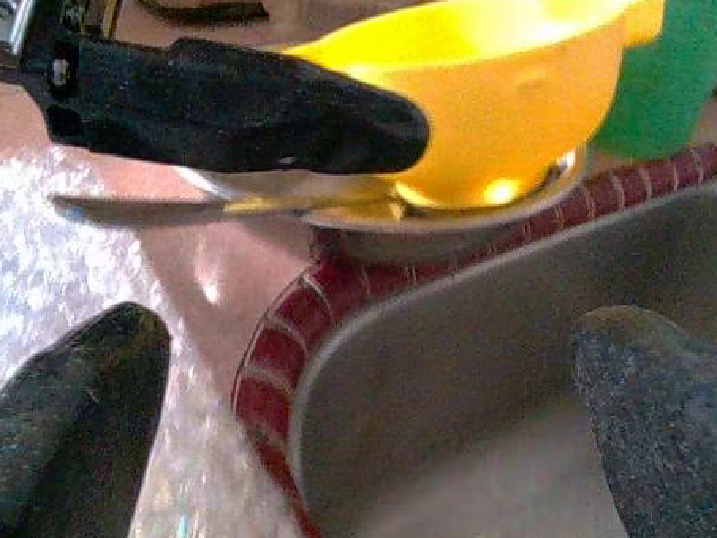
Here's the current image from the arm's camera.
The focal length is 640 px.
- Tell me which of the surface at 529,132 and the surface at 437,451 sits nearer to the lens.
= surface at 529,132
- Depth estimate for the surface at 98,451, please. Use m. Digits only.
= 0.070
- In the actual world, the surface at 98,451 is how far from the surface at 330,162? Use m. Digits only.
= 0.097
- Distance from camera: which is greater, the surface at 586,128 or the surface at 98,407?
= surface at 586,128
